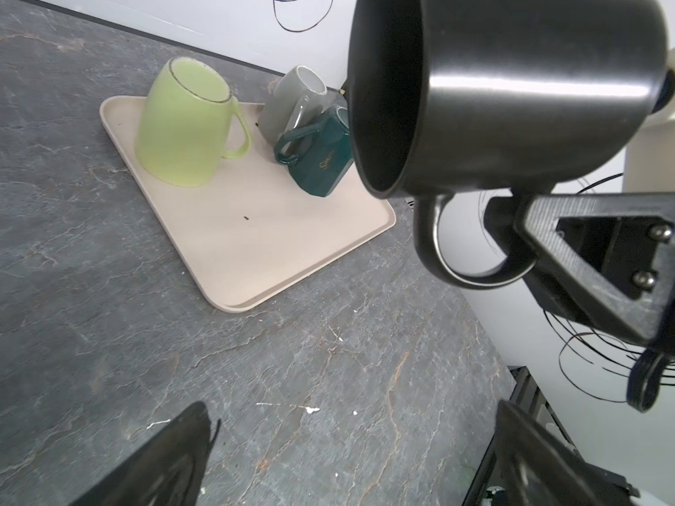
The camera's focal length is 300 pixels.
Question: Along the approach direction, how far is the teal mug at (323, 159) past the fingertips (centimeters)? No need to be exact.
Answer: 37 centimeters

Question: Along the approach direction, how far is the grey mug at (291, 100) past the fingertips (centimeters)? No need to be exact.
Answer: 40 centimeters

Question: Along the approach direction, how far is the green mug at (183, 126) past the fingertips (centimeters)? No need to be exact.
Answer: 24 centimeters

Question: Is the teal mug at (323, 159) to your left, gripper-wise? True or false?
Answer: true

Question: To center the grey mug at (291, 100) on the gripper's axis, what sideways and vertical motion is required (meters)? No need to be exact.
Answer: 0.09 meters to the left, then 0.07 meters up

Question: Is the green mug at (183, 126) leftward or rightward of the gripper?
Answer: left

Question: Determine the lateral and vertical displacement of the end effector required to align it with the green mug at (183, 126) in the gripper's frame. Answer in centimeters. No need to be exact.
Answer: 16 centimeters to the left, then 5 centimeters up

